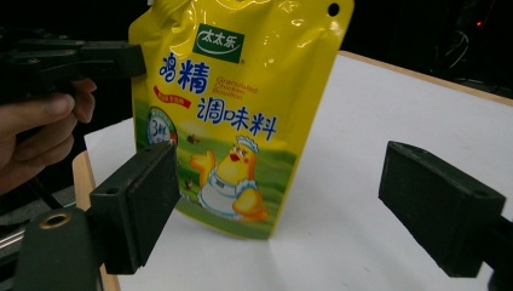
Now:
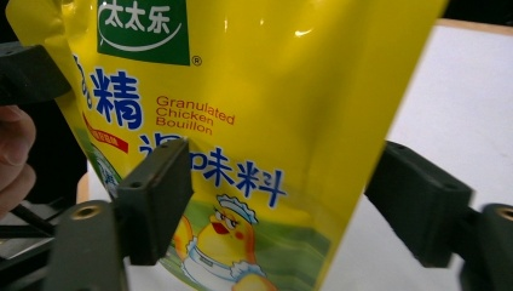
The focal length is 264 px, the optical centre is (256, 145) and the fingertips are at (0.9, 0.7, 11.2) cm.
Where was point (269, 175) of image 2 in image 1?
[269, 120]
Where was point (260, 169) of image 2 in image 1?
[265, 117]
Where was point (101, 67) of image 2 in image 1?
[191, 59]
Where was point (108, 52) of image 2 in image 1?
[198, 52]
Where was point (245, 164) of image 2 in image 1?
[257, 114]
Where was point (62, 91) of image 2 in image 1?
[141, 73]
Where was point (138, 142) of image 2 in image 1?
[198, 101]
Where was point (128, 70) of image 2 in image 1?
[206, 62]
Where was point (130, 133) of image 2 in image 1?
[194, 96]
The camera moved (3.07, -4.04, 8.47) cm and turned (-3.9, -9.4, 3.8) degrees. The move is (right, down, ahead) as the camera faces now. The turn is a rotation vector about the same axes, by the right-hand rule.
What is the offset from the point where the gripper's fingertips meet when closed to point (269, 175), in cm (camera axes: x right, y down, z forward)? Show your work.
Same point in image 1: (269, 120)
Lens distortion: small
Without the rotation = (269, 120) rotated by (3.9, 9.4, -3.8) degrees = (311, 99)
Disparity in y = 99 - 175 = -76 px
Pixels from centre = 99 - 145 = -46 px
Depth = (focal length × move down - pixels from centre × move ahead) / disparity = (264 × (-4.04) - (-46) × 8.47) / (-76) = (-1066.56 - (-389.62)) / (-76) = -676.94 / (-76) = 8.9 cm
Right of the camera = (x - centre x) × depth / focal length = (269 - 256) × 8.9 / 264 = 0.4 cm
Down from the camera = (y - centre y) × depth / focal length = (175 - 145) × 8.9 / 264 = 1.0 cm
From the fingertips = (right, down, depth) - fingertips = (0.4, 1.0, 8.9) - (0.9, 0.7, 11.2) = (-0.5, 0.3, -2.3) cm
If I closed now, would that point be between the fingertips? yes
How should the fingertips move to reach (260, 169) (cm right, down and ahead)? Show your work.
Same point in image 1: (265, 117)
Lens distortion: small
Without the rotation = (265, 117) rotated by (3.9, 9.4, -3.8) degrees = (307, 96)
Disparity in y = 96 - 169 = -73 px
Pixels from centre = 96 - 145 = -49 px
Depth = (focal length × move down - pixels from centre × move ahead) / disparity = (264 × (-4.04) - (-49) × 8.47) / (-73) = (-1066.56 - (-415.03)) / (-73) = -651.53 / (-73) = 8.9 cm
Right of the camera = (x - centre x) × depth / focal length = (260 - 256) × 8.9 / 264 = 0.1 cm
Down from the camera = (y - centre y) × depth / focal length = (169 - 145) × 8.9 / 264 = 0.8 cm
From the fingertips = (right, down, depth) - fingertips = (0.1, 0.8, 8.9) - (0.9, 0.7, 11.2) = (-0.8, 0.1, -2.3) cm
If I closed now, would that point be between the fingertips? yes
